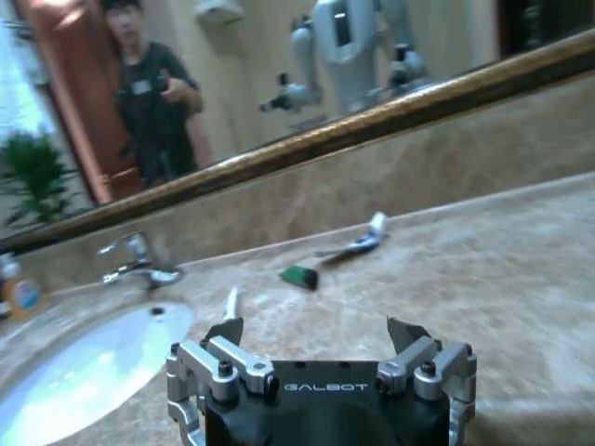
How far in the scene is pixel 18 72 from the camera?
1408mm

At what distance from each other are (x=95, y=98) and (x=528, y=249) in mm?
2776

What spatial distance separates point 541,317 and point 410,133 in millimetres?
334

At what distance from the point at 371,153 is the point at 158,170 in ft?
4.580

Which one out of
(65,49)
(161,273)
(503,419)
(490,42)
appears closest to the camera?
(503,419)

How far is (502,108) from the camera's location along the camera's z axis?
52.0cm

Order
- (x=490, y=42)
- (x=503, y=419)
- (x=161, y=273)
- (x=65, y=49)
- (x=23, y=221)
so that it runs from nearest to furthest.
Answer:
(x=503, y=419)
(x=161, y=273)
(x=23, y=221)
(x=490, y=42)
(x=65, y=49)

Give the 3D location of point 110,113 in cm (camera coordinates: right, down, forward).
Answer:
(-144.2, -66.4, 228.8)

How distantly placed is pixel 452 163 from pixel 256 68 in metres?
2.571

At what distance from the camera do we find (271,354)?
425mm

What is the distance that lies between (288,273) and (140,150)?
4.672 ft

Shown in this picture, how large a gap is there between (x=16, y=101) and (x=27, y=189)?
19.90 inches

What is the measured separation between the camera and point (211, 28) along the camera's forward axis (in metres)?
2.513

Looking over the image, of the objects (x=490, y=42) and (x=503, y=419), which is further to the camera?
(x=490, y=42)

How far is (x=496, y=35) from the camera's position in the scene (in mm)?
1368

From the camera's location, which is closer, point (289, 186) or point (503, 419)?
point (503, 419)

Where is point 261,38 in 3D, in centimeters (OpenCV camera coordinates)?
(-34.4, -131.8, 276.0)

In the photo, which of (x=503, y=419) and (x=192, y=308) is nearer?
(x=503, y=419)

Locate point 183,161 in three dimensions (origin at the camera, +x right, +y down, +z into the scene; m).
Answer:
(-0.676, -0.300, 1.760)

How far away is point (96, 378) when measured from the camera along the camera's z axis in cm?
60.9

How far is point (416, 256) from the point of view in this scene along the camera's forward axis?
49.4 centimetres

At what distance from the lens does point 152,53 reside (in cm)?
167.0

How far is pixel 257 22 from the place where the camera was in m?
2.748
